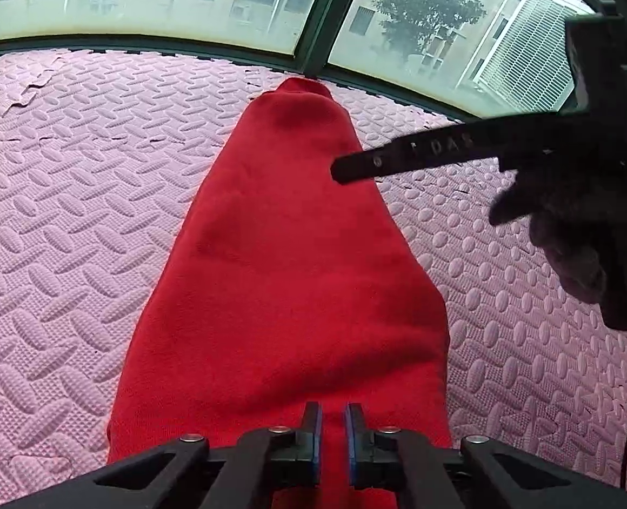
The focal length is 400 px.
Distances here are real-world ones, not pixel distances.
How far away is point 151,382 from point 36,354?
0.268ft

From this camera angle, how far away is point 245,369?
0.170 meters

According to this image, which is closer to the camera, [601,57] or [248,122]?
[601,57]

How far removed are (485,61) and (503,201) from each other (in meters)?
0.641

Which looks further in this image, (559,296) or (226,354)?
(559,296)

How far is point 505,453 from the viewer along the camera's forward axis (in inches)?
3.04

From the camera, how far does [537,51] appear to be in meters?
0.675

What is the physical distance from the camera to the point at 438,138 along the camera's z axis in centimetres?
18.6

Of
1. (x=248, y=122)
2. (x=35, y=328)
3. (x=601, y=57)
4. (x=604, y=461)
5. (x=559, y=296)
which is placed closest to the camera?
(x=601, y=57)

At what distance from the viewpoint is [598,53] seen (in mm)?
136

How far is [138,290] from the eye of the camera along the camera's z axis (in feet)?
0.730

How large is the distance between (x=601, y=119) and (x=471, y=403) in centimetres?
19.1

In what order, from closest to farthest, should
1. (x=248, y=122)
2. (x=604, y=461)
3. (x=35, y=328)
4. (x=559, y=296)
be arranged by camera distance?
1. (x=35, y=328)
2. (x=604, y=461)
3. (x=248, y=122)
4. (x=559, y=296)

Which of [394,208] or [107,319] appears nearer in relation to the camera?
[107,319]

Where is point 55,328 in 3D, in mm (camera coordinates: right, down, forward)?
(-143, 35, 187)

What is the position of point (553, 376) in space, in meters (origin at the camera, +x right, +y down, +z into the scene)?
(0.201, 0.096, 0.282)

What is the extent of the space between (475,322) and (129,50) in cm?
60.3

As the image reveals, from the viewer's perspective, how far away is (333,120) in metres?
0.374

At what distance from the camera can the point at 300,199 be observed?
0.920 ft

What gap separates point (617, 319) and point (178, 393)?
241 mm

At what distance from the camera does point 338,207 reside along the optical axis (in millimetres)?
286

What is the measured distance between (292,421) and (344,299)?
81 mm

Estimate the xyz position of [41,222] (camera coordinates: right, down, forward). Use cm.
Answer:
(-19.0, -3.0, 23.5)
